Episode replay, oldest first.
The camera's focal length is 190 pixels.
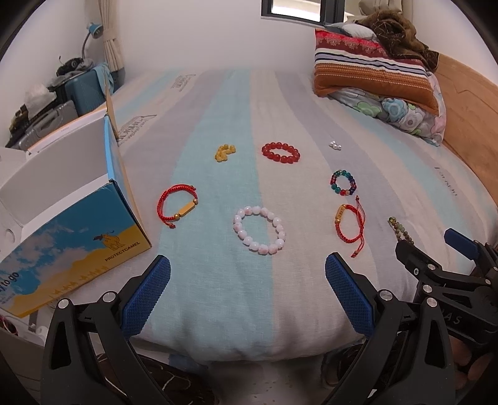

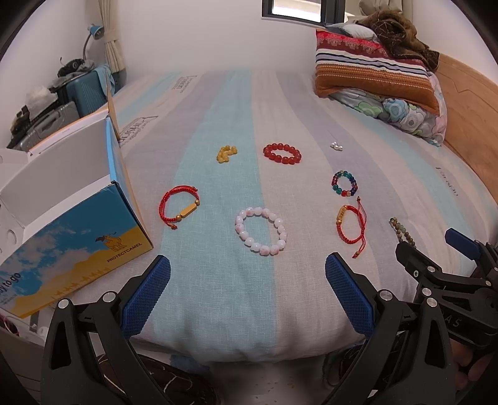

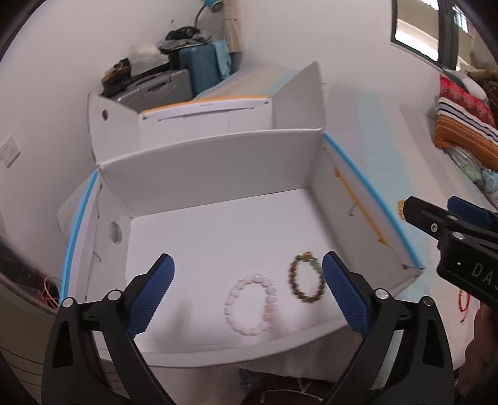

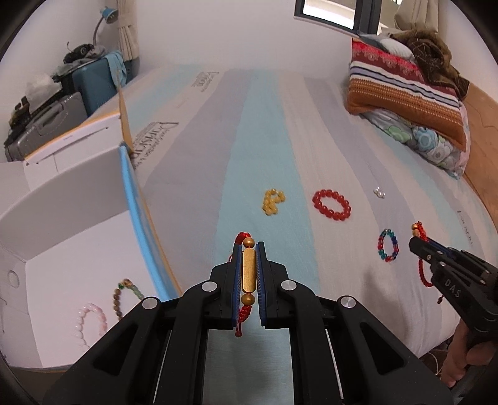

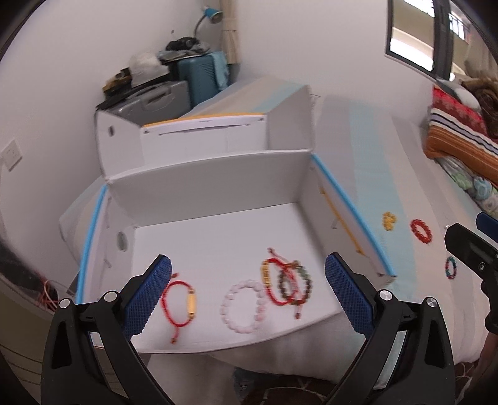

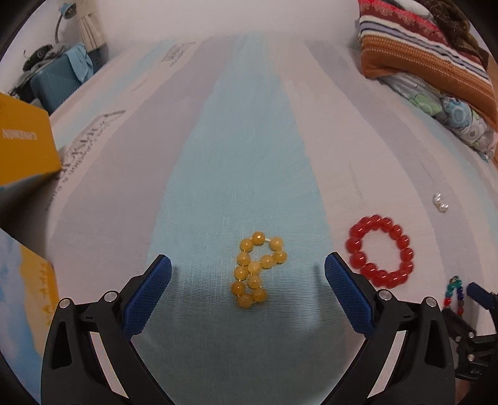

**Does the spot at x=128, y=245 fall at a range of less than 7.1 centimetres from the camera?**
No.

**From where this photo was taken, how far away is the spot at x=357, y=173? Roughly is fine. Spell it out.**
Nineteen centimetres.

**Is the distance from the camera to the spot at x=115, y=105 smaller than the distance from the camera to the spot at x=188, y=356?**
No.

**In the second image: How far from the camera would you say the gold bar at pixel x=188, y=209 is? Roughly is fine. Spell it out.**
Twenty-six centimetres.

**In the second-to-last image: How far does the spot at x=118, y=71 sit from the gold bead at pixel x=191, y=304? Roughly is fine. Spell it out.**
One hundred three centimetres.

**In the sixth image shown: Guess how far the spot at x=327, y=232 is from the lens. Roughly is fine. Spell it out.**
Fifteen centimetres.

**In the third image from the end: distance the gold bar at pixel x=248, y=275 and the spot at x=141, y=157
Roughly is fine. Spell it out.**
Forty centimetres.

